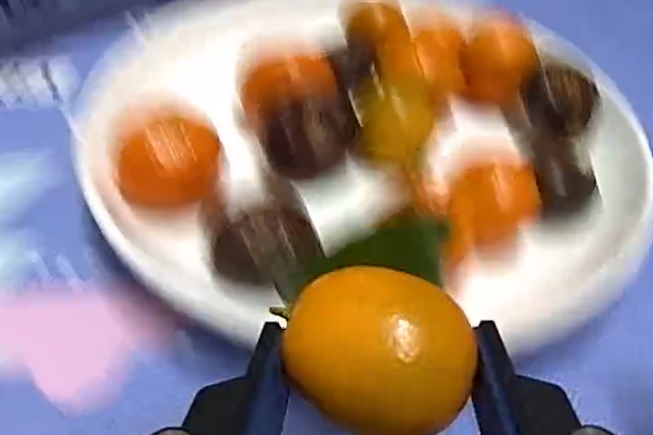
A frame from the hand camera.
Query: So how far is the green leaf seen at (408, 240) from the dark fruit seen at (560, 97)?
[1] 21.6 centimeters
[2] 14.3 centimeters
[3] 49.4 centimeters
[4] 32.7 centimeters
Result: [2] 14.3 centimeters
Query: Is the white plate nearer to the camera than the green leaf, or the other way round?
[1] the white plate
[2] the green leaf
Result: [2] the green leaf
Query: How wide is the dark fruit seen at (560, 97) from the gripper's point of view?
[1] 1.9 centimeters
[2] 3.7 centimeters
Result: [2] 3.7 centimeters
